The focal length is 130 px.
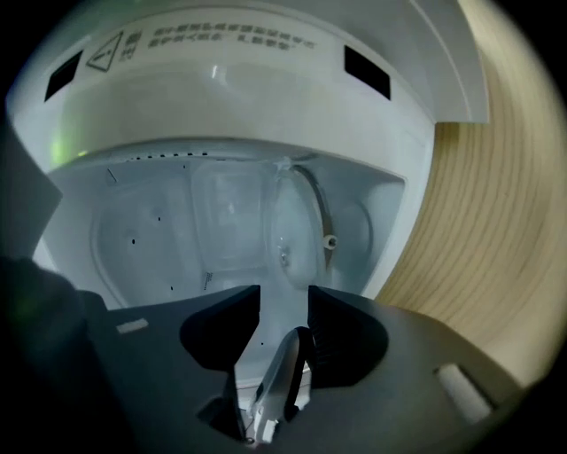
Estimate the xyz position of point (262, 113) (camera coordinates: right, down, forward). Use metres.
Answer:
(-0.004, -0.024, 0.023)

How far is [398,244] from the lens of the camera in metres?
0.066

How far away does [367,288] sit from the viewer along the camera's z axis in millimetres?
77

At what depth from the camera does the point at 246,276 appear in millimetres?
344

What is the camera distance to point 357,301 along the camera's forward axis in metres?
0.065

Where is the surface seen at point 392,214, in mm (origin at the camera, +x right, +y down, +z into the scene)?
(55, -6, 56)

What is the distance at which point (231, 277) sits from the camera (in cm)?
33.2

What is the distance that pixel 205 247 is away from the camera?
29.8cm

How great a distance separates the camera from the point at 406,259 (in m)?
0.084

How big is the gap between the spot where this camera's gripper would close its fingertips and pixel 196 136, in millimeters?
112

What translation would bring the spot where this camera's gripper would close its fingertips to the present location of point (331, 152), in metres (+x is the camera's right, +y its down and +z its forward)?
(0.019, -0.072, -0.075)

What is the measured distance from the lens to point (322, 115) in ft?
0.087

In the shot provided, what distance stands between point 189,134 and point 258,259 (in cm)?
35.8

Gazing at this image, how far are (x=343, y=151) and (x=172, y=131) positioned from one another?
0.041 meters

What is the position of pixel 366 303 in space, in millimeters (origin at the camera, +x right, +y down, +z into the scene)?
(46, 43, 61)

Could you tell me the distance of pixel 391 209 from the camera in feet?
0.188

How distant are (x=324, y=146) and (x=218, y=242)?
328mm
